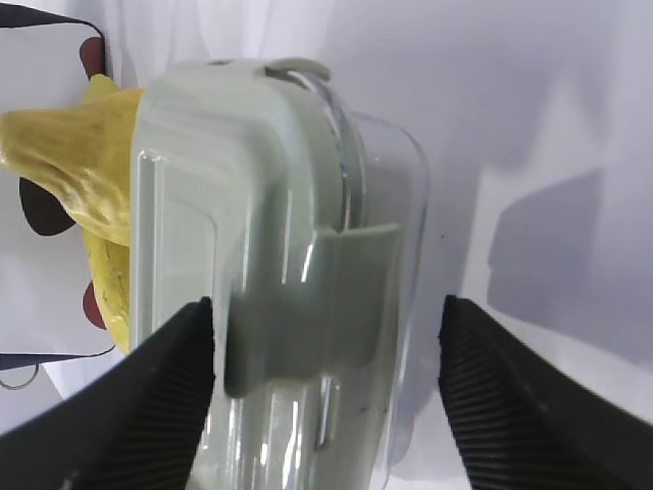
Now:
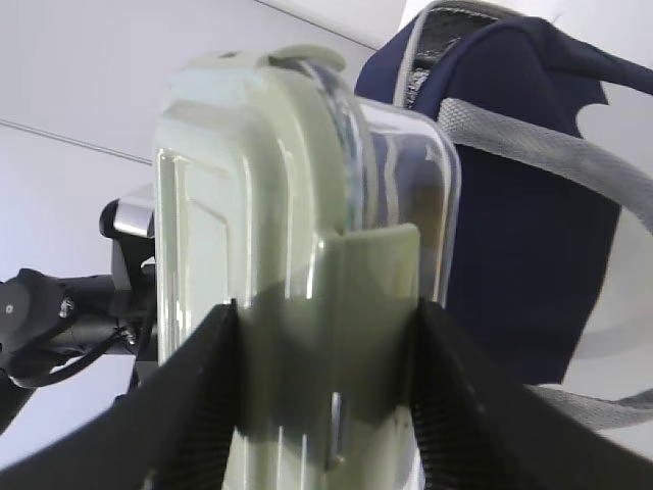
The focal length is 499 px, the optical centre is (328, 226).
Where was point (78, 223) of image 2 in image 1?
out of view
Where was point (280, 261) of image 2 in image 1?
moved
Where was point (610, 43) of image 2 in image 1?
out of view
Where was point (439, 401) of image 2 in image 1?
on the gripper
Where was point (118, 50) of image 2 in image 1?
out of view
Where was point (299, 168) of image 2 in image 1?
moved
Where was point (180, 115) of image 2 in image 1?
moved
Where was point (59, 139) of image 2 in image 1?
out of view
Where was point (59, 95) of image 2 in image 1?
out of view
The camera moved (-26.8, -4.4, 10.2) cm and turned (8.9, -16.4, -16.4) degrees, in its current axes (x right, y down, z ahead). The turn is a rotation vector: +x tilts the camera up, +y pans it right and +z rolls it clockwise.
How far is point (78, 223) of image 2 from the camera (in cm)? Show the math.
Match in image 1: out of view, so can't triangulate
Depth by eye ≈ 97.8 cm
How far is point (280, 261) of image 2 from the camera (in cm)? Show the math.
Match in image 1: it moved, so can't triangulate
Depth by eye ≈ 10.0 cm
